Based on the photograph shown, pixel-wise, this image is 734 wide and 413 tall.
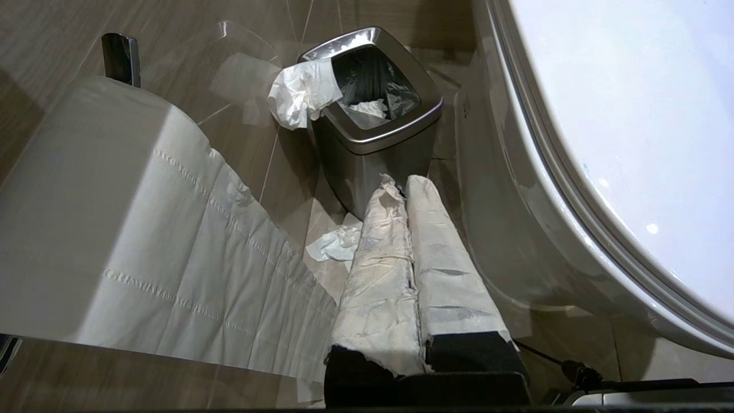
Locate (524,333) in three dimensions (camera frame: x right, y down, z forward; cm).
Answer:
(29.1, 22.3, 68.7)

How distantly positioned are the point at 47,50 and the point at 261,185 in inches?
13.06

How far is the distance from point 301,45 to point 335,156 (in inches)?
9.02

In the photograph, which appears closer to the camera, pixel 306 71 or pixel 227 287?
pixel 227 287

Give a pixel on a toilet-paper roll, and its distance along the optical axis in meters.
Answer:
(86, 229), 0.135 meters

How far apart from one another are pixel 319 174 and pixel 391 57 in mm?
324

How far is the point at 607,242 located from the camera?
31.0cm

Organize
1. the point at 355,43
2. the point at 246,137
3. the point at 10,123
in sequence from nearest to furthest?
the point at 10,123, the point at 246,137, the point at 355,43

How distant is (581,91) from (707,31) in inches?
6.70

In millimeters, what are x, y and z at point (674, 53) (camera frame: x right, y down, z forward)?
(312, -163, 375)

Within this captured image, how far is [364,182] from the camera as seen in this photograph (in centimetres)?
62.3

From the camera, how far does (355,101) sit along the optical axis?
0.744m

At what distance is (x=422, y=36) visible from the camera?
0.994 m

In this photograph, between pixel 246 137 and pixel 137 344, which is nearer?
pixel 137 344

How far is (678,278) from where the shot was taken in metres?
0.280

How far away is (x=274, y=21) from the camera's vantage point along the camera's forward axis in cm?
51.7

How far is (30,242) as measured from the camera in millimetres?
128

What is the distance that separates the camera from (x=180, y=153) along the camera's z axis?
164mm
